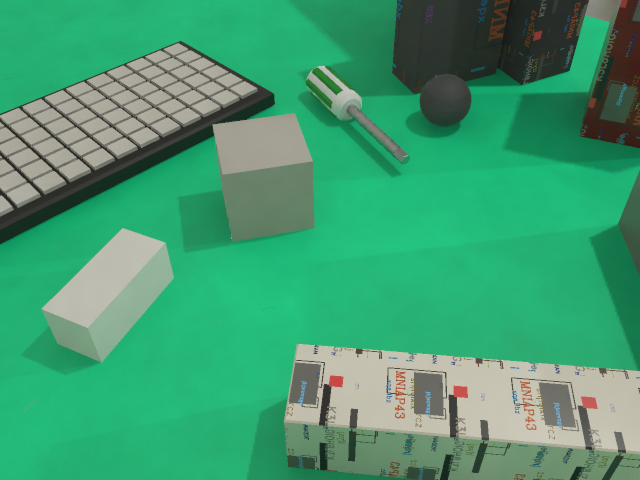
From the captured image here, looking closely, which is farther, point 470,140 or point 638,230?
point 470,140

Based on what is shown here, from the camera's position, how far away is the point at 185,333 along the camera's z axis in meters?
0.372

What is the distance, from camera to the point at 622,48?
452 mm

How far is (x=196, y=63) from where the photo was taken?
564 millimetres

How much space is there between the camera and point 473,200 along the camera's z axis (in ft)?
1.487

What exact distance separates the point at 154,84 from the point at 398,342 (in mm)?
315

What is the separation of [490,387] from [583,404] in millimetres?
40

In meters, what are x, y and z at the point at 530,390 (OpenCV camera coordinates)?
(0.094, 0.067, 0.294)

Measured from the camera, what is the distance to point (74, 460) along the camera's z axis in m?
0.317

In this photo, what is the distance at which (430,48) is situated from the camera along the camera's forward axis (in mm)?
529

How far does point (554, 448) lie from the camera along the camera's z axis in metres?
0.275

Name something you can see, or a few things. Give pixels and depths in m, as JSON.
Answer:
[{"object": "cube", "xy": [265, 176], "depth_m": 0.397}, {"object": "ball", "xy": [445, 100], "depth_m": 0.491}]

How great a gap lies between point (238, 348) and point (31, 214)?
0.580 ft

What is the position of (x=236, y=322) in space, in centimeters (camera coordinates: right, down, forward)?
(-4.8, 4.8, 37.8)

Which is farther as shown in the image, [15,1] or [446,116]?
[15,1]

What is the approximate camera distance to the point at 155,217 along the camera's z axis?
17.51 inches

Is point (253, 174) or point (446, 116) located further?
point (446, 116)

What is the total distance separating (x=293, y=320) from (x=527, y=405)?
0.142 meters
